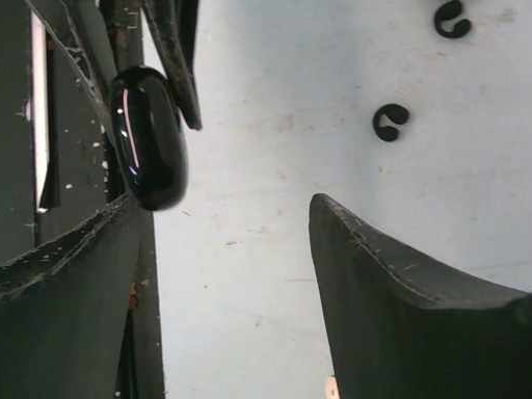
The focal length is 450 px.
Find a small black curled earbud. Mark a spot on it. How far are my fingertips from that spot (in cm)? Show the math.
Where the fingertips would meet: at (221, 204), depth ≈ 14.9 cm
Small black curled earbud: at (393, 110), depth ≈ 31.0 cm
Ahead = object depth − fingertip depth = 31.0 − 14.9 = 16.1 cm
Right of the fingertips ≈ 11.8 cm
Down from the fingertips ≈ -4.5 cm
Distance = √(ahead² + right² + down²) = √(16.1² + 11.8² + (-4.5)²) = 20.5 cm
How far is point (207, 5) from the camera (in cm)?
35.0
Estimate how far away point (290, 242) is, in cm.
31.9
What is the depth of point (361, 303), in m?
0.091
